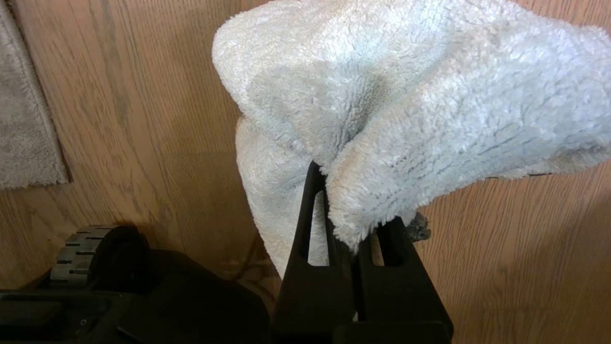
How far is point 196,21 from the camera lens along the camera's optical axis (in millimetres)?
409

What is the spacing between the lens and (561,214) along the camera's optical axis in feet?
1.601

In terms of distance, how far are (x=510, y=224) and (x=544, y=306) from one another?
18.7 cm

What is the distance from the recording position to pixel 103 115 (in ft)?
1.518

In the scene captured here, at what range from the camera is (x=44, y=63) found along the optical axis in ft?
1.437

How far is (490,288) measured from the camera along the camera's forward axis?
55.4cm

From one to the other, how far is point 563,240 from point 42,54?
2.619ft

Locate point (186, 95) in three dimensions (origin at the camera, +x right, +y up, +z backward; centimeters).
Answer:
(-15.9, 10.2, -44.6)

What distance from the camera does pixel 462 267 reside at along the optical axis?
0.543 meters

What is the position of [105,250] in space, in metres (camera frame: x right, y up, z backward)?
(-0.271, -0.106, -0.451)

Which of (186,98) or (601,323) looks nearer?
(186,98)

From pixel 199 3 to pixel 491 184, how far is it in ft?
1.554

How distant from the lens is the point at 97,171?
49.8 centimetres

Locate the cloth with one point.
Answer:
(422, 100)

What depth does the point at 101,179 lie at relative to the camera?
50.3 centimetres

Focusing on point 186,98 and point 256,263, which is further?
point 256,263

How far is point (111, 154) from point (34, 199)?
0.162m
